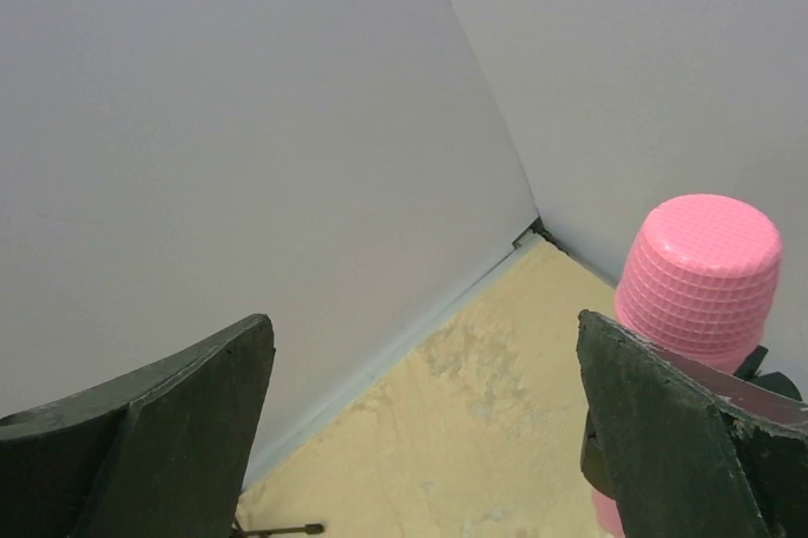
Relative to the gripper, the pink microphone is on the right.
Depth-wise, along the approach, the pink microphone lies in front of the fingers by 0.8cm.
